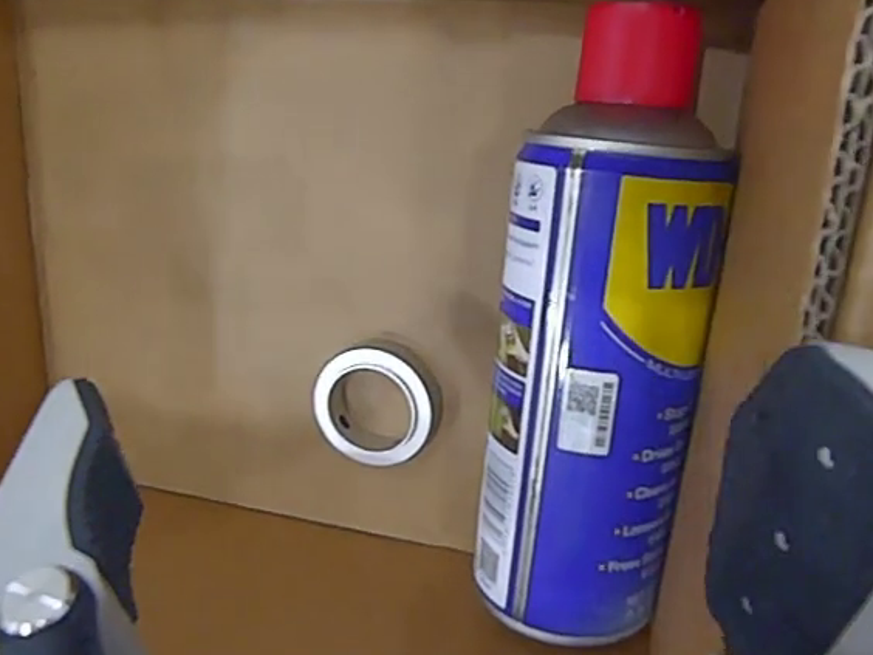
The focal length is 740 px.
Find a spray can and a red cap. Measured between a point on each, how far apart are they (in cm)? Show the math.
Spray can: pixel (621, 191), depth ≈ 19.7 cm
Red cap: pixel (641, 50), depth ≈ 20.2 cm
Gap across the image ≈ 4.1 cm
Depth gap = 20.2 - 19.7 = 0.5 cm
Straight-line distance = √(gap across the image² + depth gap²) = √(4.1² + 0.5²) = 4.1 cm
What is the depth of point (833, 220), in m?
0.111
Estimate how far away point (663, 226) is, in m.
0.199
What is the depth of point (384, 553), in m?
0.317
